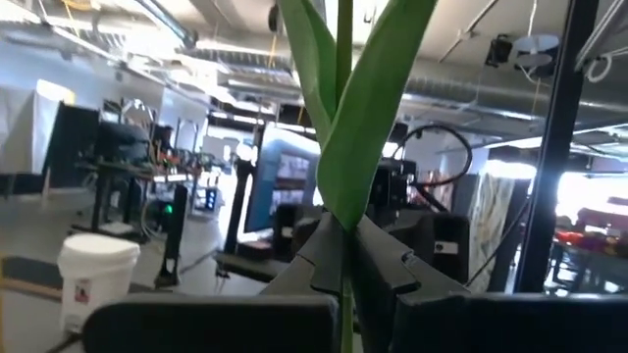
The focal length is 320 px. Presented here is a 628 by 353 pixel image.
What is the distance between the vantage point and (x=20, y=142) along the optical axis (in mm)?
4423

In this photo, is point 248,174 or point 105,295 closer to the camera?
point 248,174

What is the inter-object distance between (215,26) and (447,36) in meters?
2.991

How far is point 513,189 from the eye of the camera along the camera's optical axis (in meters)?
3.633

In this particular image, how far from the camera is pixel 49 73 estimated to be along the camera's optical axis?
4598 millimetres

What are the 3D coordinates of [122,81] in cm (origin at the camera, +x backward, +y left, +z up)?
(-503.1, 310.2, 156.2)

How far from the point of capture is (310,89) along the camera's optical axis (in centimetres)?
9.6

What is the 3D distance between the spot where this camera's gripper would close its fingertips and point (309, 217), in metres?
0.209

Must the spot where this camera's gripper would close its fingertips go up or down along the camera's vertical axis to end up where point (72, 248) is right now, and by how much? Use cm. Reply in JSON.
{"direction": "down", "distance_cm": 42.8}

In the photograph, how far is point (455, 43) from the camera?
370.5 cm

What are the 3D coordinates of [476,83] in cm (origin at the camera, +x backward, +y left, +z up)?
(-409.0, -206.9, 124.2)

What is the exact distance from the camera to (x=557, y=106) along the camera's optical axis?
54.4cm

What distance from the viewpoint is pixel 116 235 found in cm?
378.0

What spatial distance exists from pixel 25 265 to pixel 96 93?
302.3 cm

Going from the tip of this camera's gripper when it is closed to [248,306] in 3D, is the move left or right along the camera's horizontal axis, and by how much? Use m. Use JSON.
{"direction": "left", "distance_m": 0.018}

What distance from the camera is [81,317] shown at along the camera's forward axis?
208.7 centimetres

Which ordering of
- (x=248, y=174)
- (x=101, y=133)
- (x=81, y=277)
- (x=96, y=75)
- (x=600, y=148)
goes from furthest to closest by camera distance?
1. (x=96, y=75)
2. (x=600, y=148)
3. (x=101, y=133)
4. (x=81, y=277)
5. (x=248, y=174)

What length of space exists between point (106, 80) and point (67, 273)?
3.971m

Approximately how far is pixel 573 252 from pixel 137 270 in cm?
460.3

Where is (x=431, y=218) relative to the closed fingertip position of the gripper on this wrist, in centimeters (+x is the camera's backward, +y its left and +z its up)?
(-16.2, -8.8, -1.4)

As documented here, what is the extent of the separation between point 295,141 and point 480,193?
12.825 ft

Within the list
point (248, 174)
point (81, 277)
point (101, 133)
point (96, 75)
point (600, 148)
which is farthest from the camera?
point (96, 75)

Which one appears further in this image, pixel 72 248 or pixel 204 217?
pixel 204 217

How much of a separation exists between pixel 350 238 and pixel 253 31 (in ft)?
15.472

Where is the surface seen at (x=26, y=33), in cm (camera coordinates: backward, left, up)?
(-442.2, 405.8, 204.6)

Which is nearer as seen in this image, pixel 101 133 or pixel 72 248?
pixel 72 248

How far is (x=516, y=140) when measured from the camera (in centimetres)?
485.6
